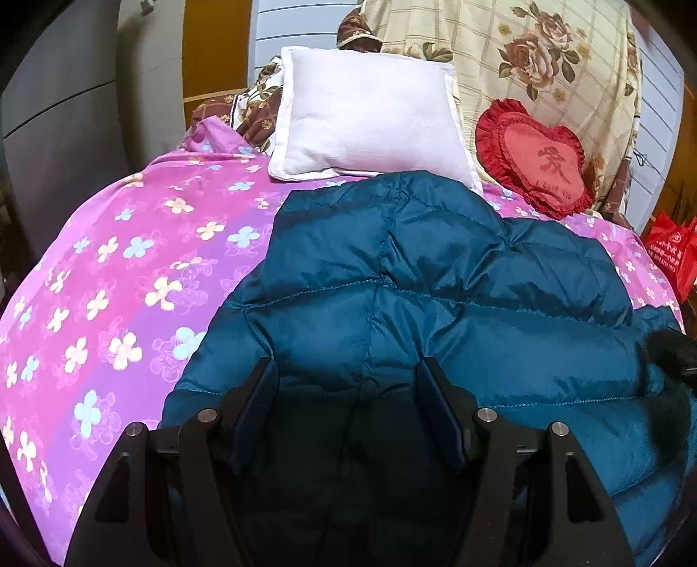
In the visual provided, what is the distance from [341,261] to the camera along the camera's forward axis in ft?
0.492

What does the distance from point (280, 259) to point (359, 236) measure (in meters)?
0.048

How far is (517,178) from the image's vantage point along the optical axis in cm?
57.2

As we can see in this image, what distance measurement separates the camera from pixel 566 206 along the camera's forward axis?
1.790ft

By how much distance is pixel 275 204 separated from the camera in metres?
0.345

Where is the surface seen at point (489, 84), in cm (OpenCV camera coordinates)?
(39.3, -58.1, 49.9)

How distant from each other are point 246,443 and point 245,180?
1.419 feet

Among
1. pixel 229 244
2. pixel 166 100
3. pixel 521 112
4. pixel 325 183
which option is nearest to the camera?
pixel 229 244

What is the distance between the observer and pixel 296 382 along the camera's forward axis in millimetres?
123

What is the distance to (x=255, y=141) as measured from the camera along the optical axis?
52.6 centimetres

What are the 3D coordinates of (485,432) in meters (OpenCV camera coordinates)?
(0.039, 0.039, 0.062)

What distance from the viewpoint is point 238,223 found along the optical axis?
30.7 centimetres

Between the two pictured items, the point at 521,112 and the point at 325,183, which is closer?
the point at 325,183

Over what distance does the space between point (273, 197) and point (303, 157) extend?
0.105m

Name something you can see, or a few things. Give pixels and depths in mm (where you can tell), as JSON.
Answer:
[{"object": "red heart cushion", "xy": [536, 157], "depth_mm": 539}, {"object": "white pillow", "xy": [370, 114], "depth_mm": 409}, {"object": "pink flowered bedspread", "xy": [109, 271]}, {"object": "teal puffer jacket", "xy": [436, 284], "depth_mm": 149}]

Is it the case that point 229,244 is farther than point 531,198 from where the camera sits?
No

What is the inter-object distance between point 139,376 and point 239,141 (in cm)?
51.9

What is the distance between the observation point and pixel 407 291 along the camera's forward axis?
14.9 centimetres
